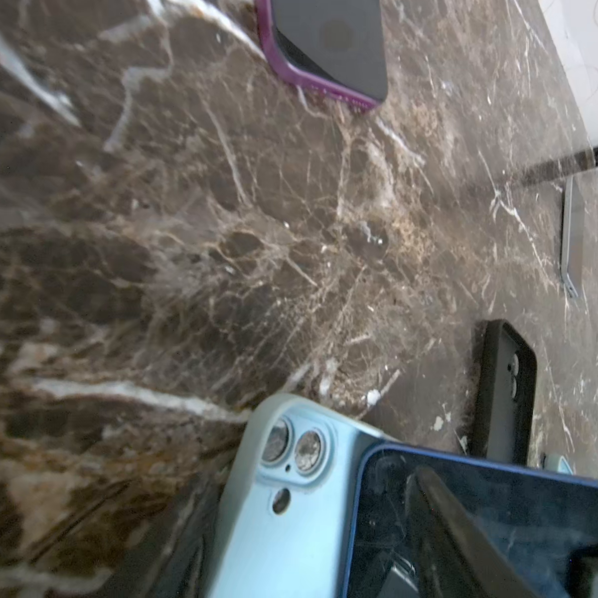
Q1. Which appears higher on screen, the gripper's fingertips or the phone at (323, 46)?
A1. the phone at (323, 46)

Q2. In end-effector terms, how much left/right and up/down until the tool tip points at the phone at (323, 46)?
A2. 0.7 centimeters right; 11.2 centimeters up

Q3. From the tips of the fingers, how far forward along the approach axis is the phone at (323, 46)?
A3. 10.5 centimeters

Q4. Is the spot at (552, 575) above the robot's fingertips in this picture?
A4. no

